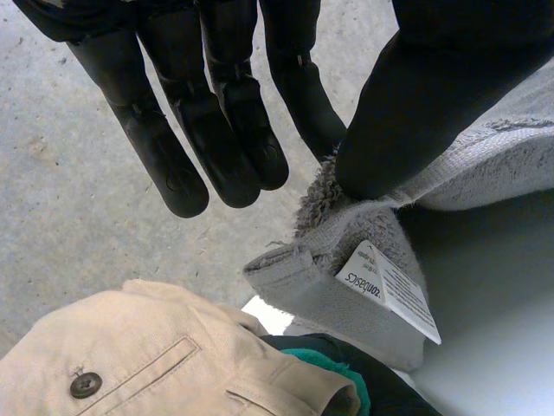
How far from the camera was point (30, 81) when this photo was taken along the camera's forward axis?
0.507 metres

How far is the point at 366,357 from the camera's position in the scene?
0.227 m

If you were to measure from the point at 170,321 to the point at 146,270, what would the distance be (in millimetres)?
348

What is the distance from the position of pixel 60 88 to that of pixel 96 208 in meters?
0.192

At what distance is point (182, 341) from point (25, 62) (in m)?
0.524

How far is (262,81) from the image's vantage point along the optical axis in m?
0.623

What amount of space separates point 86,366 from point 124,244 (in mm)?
363

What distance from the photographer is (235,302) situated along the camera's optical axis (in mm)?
599

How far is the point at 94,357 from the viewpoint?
21.2cm

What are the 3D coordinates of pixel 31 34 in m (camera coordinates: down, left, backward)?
(-0.267, 0.372, -0.509)

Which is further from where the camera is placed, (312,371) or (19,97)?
(19,97)

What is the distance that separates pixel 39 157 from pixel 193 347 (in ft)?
1.483

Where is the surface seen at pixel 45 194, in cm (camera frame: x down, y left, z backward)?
(-2.5, 35.2, -51.0)

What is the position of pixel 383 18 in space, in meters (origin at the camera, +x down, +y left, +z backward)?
(-0.405, -0.223, -0.710)

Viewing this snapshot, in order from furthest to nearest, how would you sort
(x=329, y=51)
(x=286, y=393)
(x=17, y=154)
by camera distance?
(x=329, y=51), (x=17, y=154), (x=286, y=393)

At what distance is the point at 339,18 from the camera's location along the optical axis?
0.677 meters

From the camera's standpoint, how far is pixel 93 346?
219 mm

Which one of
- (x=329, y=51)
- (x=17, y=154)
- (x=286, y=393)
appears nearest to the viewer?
(x=286, y=393)

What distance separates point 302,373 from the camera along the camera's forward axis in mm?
188

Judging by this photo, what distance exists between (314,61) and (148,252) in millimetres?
468

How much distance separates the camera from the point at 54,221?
20.20 inches

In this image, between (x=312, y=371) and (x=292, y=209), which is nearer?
(x=312, y=371)

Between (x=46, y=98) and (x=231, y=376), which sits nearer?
(x=231, y=376)
